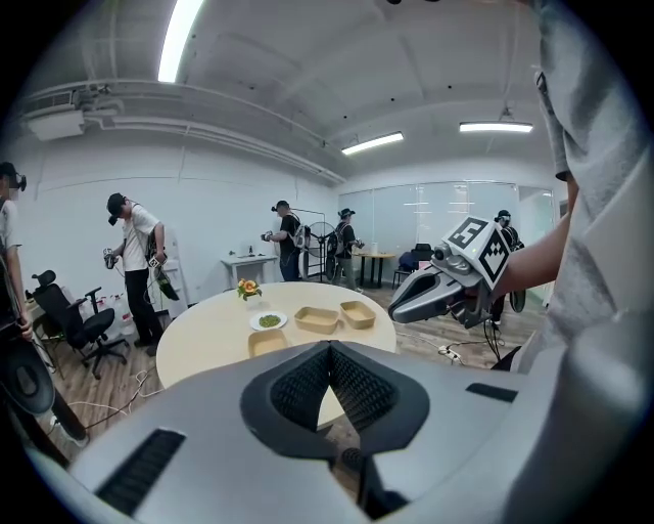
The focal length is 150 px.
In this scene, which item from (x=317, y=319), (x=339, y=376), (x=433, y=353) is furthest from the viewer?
(x=433, y=353)

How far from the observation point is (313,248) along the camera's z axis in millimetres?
3563

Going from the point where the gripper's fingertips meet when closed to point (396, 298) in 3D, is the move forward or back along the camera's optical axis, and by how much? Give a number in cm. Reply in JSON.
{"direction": "forward", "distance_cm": 11.4}

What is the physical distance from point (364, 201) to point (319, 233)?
1.57m

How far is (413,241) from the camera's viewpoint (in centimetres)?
327.3

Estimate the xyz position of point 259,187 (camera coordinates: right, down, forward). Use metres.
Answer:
(-1.394, -1.589, 2.858)

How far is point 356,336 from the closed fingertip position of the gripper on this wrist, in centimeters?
47.3

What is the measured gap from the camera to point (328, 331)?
0.53 m

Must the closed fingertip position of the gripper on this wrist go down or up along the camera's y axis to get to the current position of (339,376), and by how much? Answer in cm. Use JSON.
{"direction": "down", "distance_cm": 1.8}

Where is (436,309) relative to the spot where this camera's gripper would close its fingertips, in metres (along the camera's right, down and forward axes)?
(0.141, 0.007, 0.069)

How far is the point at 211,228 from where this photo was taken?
2.29m

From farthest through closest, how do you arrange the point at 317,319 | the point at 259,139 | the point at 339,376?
the point at 259,139, the point at 317,319, the point at 339,376

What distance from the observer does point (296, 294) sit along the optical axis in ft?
3.01

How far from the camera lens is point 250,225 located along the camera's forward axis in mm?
2842

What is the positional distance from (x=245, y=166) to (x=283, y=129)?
3.778 feet

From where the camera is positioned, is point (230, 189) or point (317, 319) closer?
point (317, 319)

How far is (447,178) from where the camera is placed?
258.0cm

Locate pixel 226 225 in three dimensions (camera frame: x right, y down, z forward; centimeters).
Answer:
(-181.8, -70.8, 248.2)

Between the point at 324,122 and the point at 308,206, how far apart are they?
6.691 ft

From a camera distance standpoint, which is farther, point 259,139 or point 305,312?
point 259,139

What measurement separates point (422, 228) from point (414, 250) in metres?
0.58

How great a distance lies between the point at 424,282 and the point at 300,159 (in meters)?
3.59

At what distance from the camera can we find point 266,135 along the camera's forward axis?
2411mm

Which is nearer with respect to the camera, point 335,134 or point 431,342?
point 431,342

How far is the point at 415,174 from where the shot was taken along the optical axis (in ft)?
9.83

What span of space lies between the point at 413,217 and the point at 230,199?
3.84m

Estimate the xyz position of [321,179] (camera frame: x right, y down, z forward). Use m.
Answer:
(-0.149, -2.460, 4.140)
